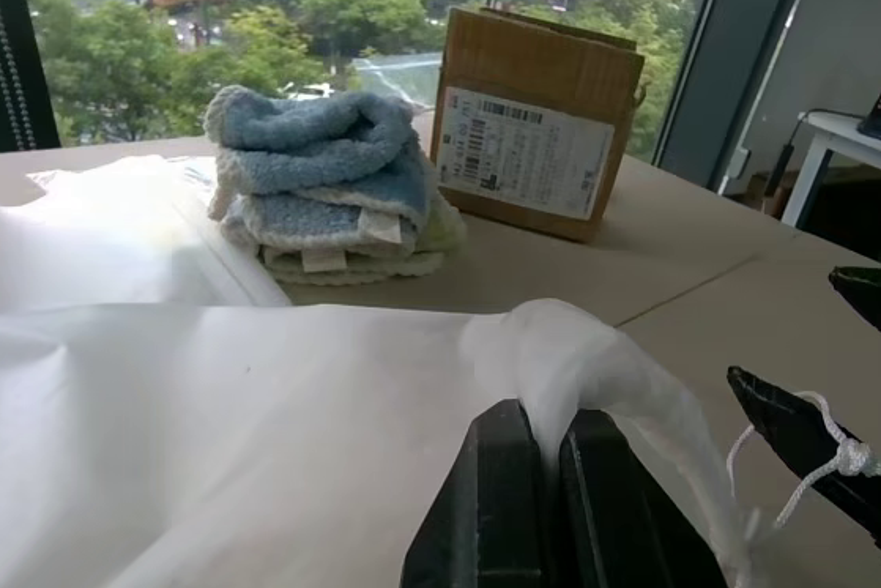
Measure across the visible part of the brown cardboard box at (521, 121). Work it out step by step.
Actual span ≈ 13.7 cm
Edge pixels: (437, 103), (624, 145)
Apparent span = √((624 − 437)² + (145 − 103)²) = 192 px
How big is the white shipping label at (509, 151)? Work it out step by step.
Actual span ≈ 12.1 cm
Edge pixels: (440, 134), (600, 174)
Apparent span = √((600 − 440)² + (174 − 134)²) = 165 px
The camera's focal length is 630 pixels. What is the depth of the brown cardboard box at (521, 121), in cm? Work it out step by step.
Distance = focal length × actual span ÷ apparent span = 630 × 13.7 ÷ 192 = 45.0 cm
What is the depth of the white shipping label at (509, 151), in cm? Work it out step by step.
Distance = focal length × actual span ÷ apparent span = 630 × 12.1 ÷ 165 = 46.2 cm
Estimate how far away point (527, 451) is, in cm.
7.4
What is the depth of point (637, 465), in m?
0.072
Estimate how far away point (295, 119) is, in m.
0.349
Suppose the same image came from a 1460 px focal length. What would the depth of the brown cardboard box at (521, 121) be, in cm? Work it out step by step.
Distance = focal length × actual span ÷ apparent span = 1460 × 13.7 ÷ 192 = 104.2 cm
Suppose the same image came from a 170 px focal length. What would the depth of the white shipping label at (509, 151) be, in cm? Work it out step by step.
Distance = focal length × actual span ÷ apparent span = 170 × 12.1 ÷ 165 = 12.5 cm
